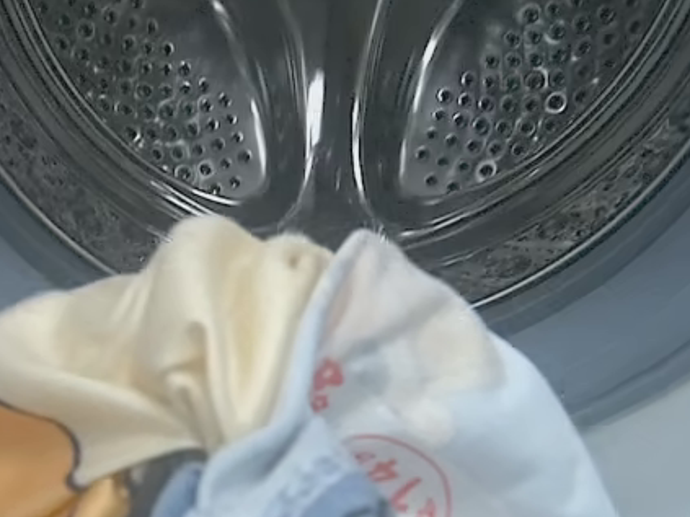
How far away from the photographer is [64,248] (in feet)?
1.07

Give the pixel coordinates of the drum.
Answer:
(121, 43)

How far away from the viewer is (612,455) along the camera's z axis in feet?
0.95

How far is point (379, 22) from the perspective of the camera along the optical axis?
0.56 metres

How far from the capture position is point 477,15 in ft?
1.79

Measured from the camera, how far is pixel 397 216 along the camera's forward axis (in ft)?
1.93

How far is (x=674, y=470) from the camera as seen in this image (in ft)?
0.95

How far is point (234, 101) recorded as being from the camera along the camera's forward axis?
583mm

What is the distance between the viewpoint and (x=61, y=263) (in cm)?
31.8
